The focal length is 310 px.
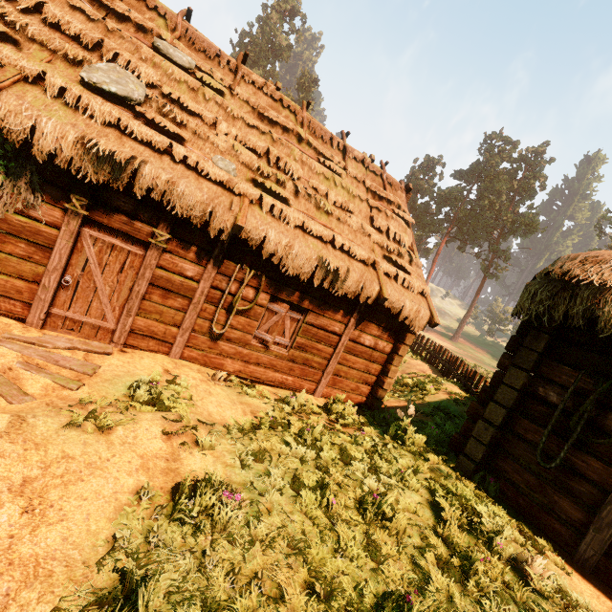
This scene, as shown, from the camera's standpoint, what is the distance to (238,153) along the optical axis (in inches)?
279

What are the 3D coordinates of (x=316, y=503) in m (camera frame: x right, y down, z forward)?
(0.13, 2.37, 3.67)

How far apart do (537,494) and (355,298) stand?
17.3 ft

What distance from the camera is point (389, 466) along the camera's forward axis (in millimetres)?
5027

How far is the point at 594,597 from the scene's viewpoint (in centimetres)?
375

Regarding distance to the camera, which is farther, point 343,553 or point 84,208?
point 84,208

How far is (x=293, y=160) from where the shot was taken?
27.8ft

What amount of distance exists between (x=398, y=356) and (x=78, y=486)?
314 inches

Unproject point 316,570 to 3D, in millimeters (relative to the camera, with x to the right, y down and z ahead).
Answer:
(93, 2461, 2848)

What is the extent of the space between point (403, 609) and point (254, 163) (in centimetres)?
792

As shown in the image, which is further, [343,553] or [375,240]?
[375,240]

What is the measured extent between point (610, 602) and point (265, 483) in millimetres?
4518

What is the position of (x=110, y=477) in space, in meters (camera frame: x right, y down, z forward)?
(-1.91, 1.68, 2.99)

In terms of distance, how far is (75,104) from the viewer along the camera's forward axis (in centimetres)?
534

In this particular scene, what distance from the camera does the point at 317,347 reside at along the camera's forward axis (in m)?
8.32

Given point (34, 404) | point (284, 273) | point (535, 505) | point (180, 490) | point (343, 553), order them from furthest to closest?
1. point (284, 273)
2. point (535, 505)
3. point (34, 404)
4. point (343, 553)
5. point (180, 490)

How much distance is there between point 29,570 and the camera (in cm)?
208

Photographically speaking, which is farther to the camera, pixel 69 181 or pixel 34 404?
pixel 69 181

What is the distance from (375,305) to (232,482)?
20.2ft

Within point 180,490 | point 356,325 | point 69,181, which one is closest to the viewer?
point 180,490

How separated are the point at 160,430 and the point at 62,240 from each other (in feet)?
13.6

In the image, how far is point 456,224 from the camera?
184 feet

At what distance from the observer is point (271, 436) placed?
4719 mm
